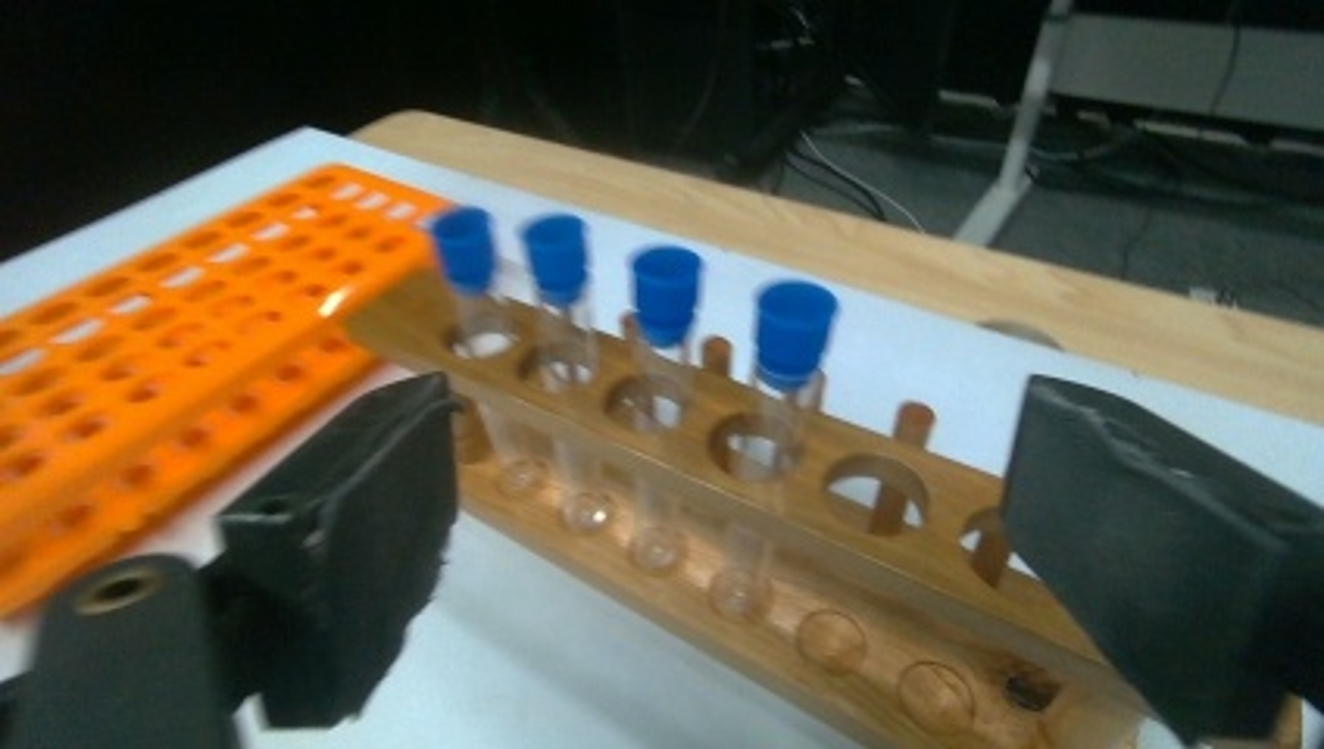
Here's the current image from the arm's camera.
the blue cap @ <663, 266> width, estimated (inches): 0.5
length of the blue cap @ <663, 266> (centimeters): 2.2
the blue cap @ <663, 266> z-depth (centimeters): 14.9
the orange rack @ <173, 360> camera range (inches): 10.4
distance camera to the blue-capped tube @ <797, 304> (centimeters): 13.6
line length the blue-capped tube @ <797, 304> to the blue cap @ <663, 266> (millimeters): 31
